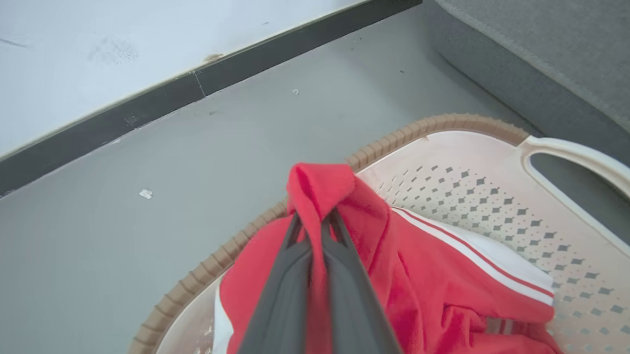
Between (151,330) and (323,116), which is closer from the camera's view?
(151,330)

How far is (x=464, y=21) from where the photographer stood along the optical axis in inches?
11.48

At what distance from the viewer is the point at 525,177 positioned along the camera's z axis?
6.88 inches

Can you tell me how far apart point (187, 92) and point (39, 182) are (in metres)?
0.215

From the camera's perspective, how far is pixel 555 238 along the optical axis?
17.9 cm

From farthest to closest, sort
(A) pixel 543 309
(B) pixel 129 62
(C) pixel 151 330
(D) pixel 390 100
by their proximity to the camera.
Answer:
(D) pixel 390 100 > (B) pixel 129 62 > (A) pixel 543 309 > (C) pixel 151 330

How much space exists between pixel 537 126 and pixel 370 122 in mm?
205

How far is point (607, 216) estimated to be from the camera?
0.980ft

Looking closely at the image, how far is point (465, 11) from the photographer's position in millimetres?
283

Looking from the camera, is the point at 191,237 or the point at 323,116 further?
the point at 323,116

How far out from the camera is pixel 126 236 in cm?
28.9

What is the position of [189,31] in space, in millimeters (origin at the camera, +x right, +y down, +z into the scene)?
(-150, -174, 310)

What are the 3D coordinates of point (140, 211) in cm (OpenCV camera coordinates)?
(-19.9, 3.9, 30.3)

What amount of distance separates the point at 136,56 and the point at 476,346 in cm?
41.9

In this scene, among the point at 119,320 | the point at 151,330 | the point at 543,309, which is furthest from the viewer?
the point at 119,320

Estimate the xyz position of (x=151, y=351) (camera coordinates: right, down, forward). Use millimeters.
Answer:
(-75, 80, 120)

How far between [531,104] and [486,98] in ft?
0.311

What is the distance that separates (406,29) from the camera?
471mm

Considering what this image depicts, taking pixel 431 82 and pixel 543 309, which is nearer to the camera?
pixel 543 309

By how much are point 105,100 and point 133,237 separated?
0.559ft

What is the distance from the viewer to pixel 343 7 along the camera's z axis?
1.350 ft

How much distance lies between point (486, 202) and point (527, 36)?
7.14 inches

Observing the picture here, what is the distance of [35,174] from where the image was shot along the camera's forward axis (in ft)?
1.049
